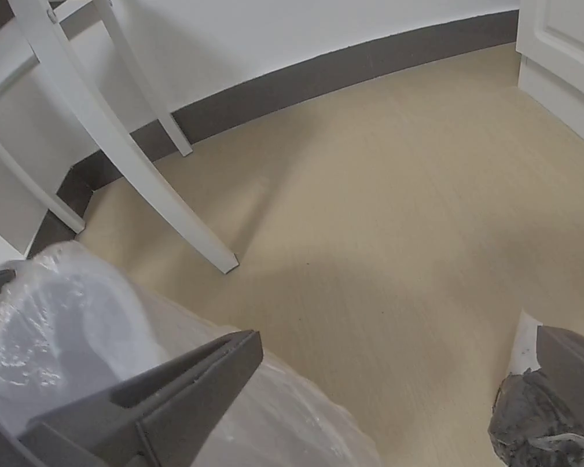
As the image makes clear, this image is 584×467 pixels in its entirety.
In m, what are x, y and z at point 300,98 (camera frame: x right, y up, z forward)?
(0.007, 0.311, 0.667)

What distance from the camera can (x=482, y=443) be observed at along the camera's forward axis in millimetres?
220

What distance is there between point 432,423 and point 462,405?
0.115ft

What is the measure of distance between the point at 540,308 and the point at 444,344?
116 mm

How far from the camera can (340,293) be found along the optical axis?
372 millimetres

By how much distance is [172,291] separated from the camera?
47.4cm

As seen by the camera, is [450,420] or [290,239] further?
[290,239]

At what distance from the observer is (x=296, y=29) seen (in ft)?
1.79

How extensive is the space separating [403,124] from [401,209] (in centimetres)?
20.2

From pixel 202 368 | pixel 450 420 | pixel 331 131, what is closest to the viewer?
pixel 202 368

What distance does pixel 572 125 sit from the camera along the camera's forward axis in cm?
33.5

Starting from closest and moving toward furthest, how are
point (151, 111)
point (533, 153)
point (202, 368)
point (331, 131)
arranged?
point (202, 368) < point (533, 153) < point (331, 131) < point (151, 111)

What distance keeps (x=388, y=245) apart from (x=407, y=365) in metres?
0.15

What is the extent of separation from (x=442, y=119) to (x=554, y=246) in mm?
312

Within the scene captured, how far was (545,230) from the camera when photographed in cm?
29.0

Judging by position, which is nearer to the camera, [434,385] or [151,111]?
[434,385]

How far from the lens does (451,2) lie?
485 millimetres

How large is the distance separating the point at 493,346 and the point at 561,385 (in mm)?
244

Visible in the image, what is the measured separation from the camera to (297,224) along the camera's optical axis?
1.505 feet

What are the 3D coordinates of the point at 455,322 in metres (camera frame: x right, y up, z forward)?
(0.170, -0.104, 0.292)

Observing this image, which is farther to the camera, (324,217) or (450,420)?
(324,217)

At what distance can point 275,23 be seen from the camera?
1.757 ft

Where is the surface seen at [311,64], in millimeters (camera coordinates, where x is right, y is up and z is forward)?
(26, 369, 606)
